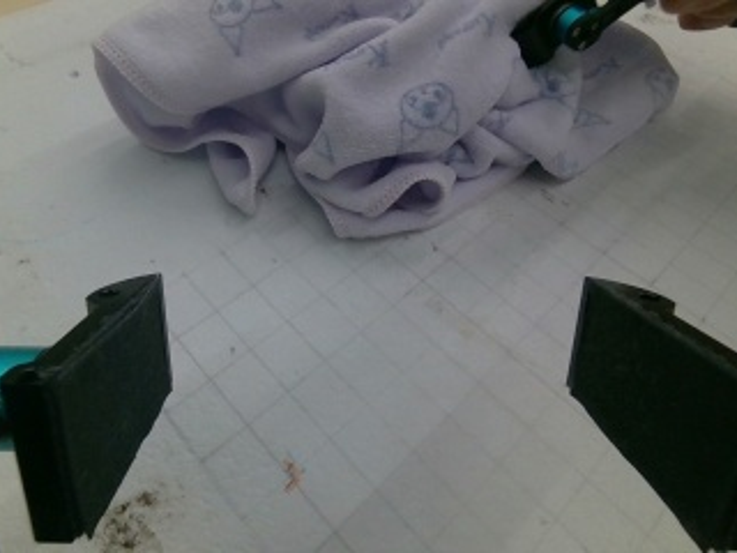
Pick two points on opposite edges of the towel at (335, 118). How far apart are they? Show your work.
Actual size ≈ 27.7 cm
Edges: (120, 118), (650, 118)
Size in the image = 650 − 120 = 530 px
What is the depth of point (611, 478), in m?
0.178
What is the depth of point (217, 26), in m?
0.212
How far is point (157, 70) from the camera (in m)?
0.203
